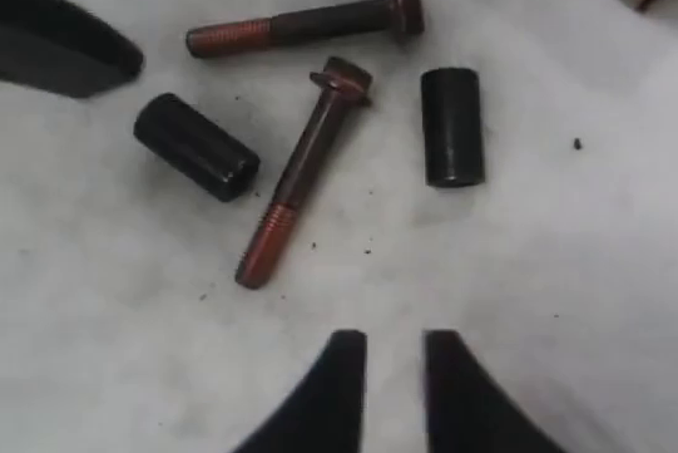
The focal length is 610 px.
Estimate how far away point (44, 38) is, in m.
0.116
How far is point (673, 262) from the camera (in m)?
0.185
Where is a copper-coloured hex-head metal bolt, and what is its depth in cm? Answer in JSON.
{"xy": [396, 13], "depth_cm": 18.5}
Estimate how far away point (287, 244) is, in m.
0.190
